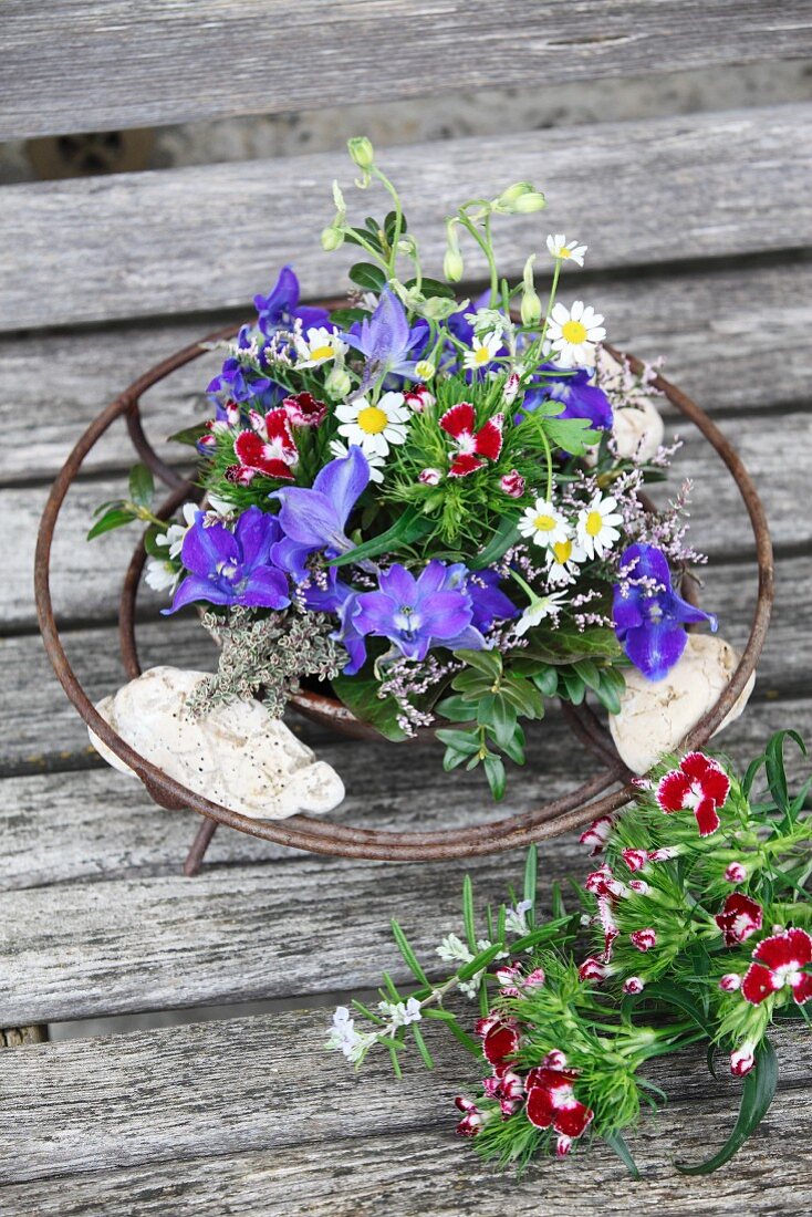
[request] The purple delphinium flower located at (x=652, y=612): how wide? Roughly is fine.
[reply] 35 mm
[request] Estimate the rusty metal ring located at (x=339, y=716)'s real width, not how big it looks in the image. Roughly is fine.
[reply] 247 mm
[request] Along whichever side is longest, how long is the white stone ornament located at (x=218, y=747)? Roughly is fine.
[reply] 93 mm
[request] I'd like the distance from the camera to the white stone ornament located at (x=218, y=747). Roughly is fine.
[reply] 613 mm
